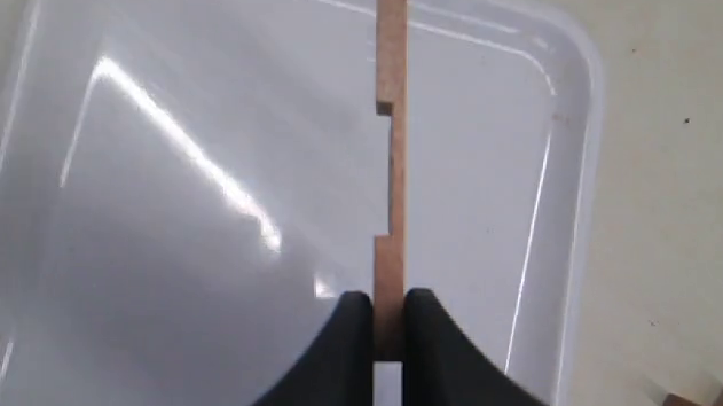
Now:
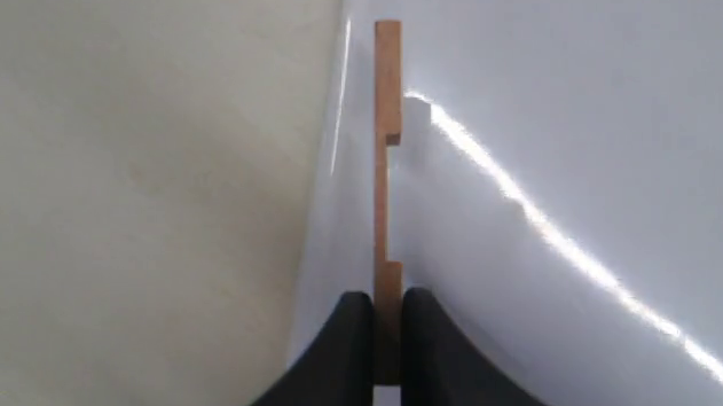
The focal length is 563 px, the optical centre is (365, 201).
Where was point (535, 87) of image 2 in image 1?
[192, 199]
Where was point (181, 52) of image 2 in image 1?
out of view
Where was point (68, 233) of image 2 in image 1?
out of view
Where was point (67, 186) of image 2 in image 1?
out of view
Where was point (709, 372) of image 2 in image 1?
out of view
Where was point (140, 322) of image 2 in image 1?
out of view
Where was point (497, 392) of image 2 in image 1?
on the gripper
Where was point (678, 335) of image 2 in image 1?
out of view
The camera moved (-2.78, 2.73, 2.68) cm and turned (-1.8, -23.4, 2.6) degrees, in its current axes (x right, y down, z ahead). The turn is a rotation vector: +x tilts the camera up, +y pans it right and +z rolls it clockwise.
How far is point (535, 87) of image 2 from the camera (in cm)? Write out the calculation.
Same point in image 1: (192, 199)
Lens distortion: small
Corrected for the turn = (192, 199) rotated by (1.8, 23.4, -2.6) degrees = (427, 184)
Parallax in x = 427 − 535 = -108 px
Pixels from centre = 427 − 365 = 62 px
Depth = (focal length × move right − pixels from centre × move ahead) / parallax = (563 × (-2.78) − 62 × 2.68) / (-108) = (-1565.14 − 166.16) / (-108) = -1731.3 / (-108) = 16.0 cm
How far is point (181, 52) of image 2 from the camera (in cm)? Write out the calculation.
Same point in image 1: out of view, so can't triangulate
Depth by eye ≈ 18.0 cm
